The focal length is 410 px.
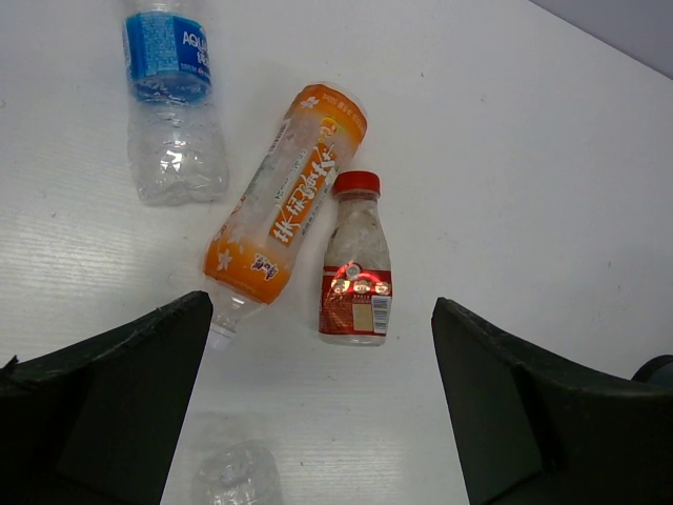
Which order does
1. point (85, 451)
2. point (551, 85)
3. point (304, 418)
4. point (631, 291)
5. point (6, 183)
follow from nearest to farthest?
point (85, 451), point (6, 183), point (304, 418), point (551, 85), point (631, 291)

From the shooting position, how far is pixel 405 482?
15.54 inches

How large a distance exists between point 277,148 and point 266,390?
19.7 cm

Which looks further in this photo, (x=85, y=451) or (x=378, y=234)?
(x=378, y=234)

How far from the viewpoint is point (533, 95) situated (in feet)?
1.592

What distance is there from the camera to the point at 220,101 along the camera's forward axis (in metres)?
0.338

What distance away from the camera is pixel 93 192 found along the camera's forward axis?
0.980 feet

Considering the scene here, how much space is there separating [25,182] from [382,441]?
35.7 centimetres

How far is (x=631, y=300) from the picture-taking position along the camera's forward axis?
54.2 cm

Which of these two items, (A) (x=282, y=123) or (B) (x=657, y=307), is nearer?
(A) (x=282, y=123)

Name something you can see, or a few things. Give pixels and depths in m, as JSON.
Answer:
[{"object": "orange bottle", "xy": [286, 205], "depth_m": 0.295}, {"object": "blue-labelled bottle", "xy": [169, 95], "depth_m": 0.293}]

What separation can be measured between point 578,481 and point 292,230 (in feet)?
0.826

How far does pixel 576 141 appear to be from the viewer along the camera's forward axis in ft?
1.681

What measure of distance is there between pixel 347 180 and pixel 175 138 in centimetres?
13.8

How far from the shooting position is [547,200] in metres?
0.487

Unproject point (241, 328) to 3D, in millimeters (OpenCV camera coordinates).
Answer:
(-78, 59, 339)

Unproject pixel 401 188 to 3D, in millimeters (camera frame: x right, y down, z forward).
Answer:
(63, -66, 406)

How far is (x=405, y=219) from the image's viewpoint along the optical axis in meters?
0.406
